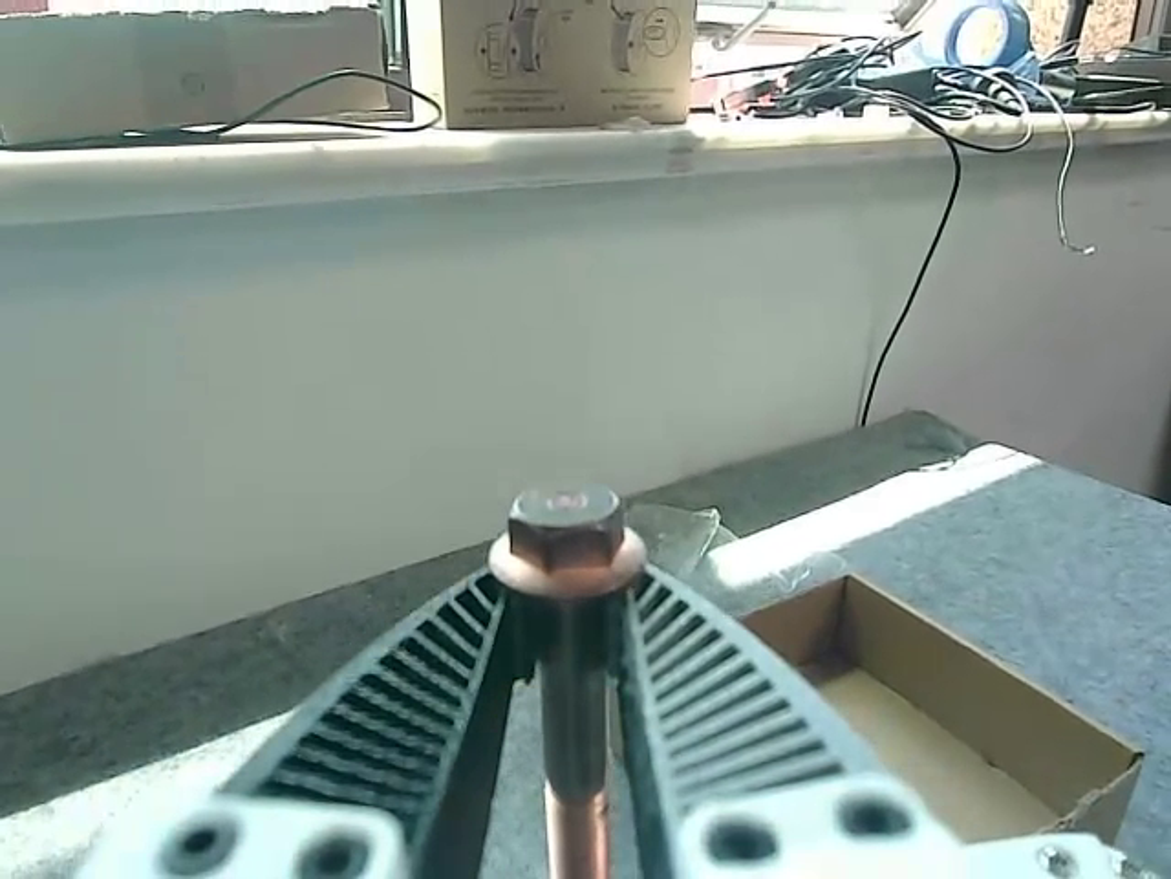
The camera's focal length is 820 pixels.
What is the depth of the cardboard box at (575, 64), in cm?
55.3
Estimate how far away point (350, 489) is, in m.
0.512
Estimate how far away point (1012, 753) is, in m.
0.369
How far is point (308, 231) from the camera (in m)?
0.447
